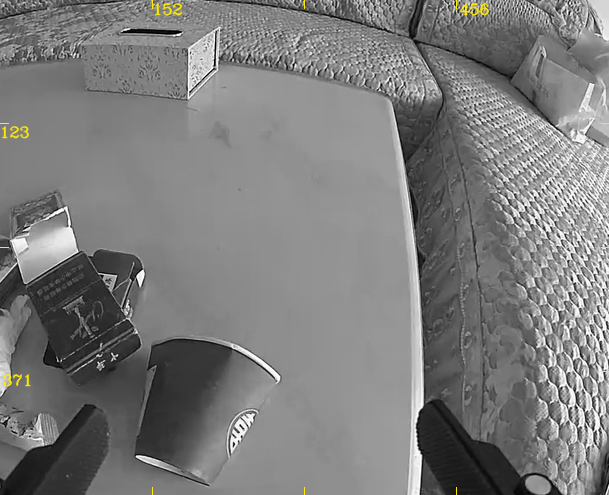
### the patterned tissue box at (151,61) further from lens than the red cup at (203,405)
yes

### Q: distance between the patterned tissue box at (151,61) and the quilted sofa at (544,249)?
657 mm

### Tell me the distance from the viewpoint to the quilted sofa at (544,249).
536 mm

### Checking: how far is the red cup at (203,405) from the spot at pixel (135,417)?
73 mm

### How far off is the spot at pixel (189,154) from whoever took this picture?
426 mm

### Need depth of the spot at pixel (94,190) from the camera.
365 mm

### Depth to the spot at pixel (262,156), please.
445 mm

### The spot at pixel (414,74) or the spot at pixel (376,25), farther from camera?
the spot at pixel (376,25)

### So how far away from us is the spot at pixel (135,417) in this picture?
231 mm

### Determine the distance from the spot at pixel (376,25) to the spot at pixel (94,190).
1186 mm

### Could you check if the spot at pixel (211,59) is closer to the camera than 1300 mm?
yes

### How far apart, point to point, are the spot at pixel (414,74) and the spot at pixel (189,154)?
724 mm

